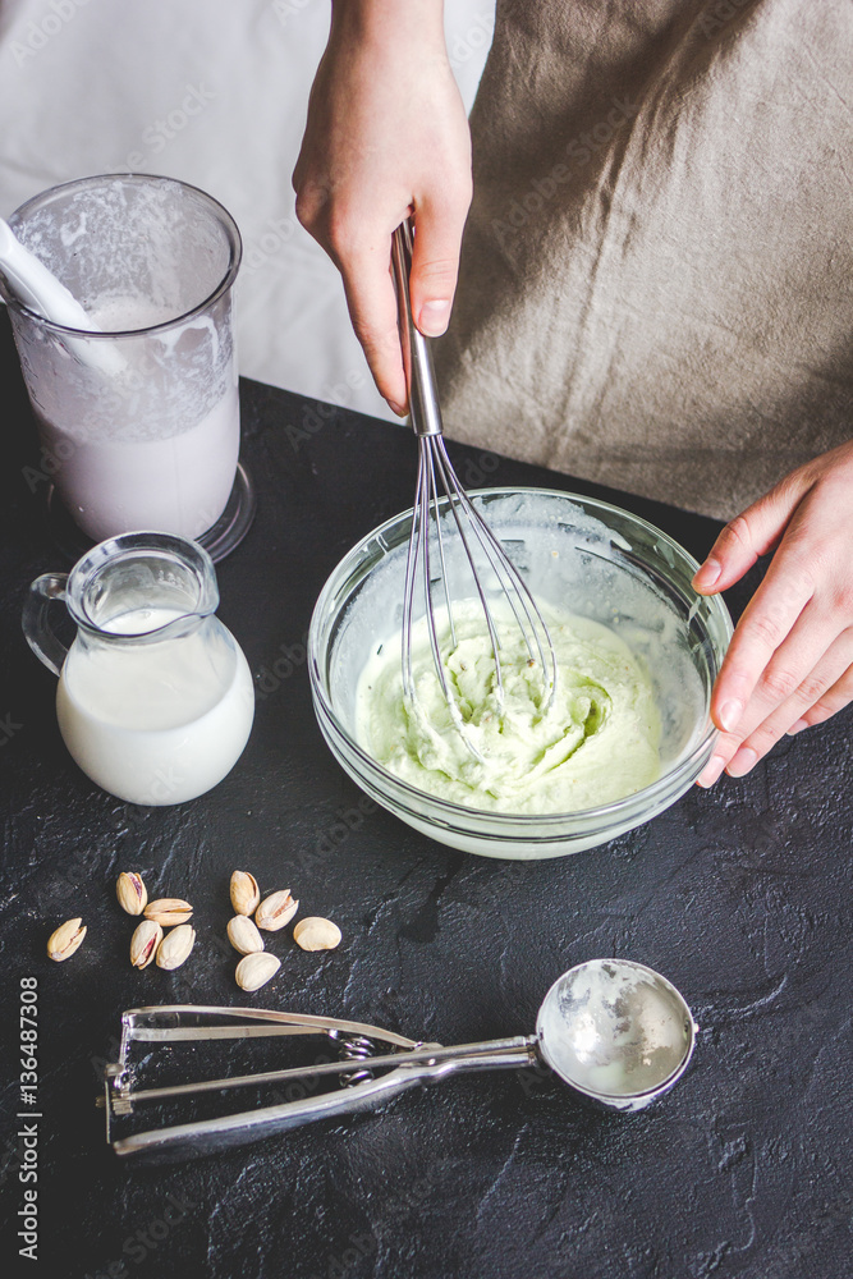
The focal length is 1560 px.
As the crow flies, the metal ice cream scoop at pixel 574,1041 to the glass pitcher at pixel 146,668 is 21.2cm.
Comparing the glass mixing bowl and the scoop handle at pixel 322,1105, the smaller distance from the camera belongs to the scoop handle.
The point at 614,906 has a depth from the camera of 59.9cm.
